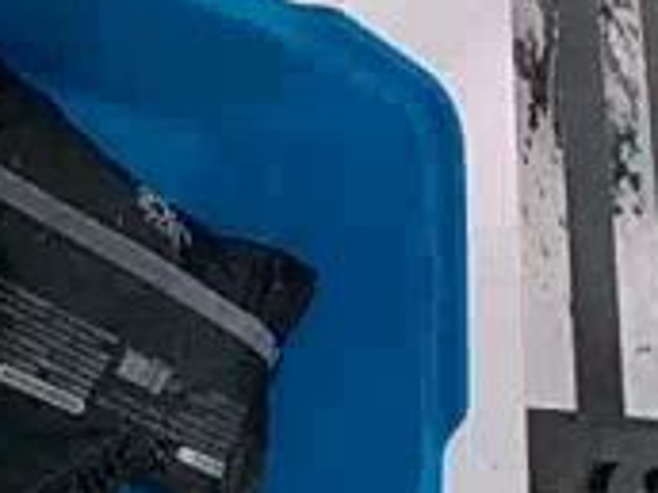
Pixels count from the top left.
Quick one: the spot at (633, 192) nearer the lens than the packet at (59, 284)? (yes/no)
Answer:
no
